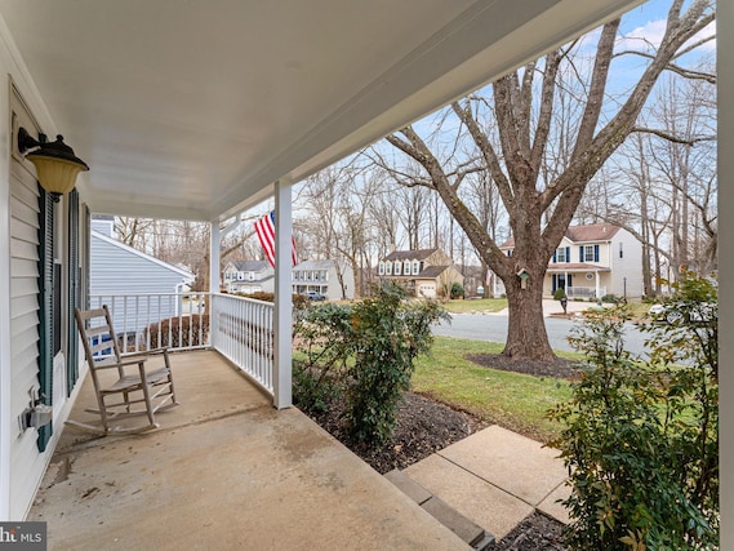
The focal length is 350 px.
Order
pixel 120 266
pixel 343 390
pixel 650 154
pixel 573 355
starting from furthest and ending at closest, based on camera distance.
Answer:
pixel 120 266 > pixel 573 355 > pixel 650 154 > pixel 343 390

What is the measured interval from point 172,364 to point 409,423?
3622 mm

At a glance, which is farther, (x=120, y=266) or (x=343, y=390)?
(x=120, y=266)

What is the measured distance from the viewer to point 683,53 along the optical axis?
4.53 metres

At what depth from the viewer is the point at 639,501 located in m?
1.24

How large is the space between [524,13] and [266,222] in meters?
4.69

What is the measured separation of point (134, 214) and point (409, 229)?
8.73m

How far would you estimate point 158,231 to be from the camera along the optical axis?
15.1 m

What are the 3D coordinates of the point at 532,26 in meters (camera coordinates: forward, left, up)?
(1.34, -0.63, 0.95)

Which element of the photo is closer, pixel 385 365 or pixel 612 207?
pixel 385 365

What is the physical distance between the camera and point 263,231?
5500 millimetres

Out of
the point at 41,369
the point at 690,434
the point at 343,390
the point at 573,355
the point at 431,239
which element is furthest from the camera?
the point at 431,239

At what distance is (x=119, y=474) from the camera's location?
2396 millimetres

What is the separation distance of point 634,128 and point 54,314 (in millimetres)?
7225

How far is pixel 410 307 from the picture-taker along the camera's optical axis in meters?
3.07

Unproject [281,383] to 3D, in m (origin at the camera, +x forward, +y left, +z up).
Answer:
(3.49, 0.84, -1.07)

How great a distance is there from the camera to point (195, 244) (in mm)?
15660

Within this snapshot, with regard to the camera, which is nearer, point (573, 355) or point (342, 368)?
point (342, 368)

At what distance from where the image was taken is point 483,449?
2998 mm

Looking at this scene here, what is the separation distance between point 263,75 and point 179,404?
3188mm

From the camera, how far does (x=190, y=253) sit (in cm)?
1585

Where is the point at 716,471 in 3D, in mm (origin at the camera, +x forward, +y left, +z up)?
(1250, -1253, -703)

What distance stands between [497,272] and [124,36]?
5.86 meters
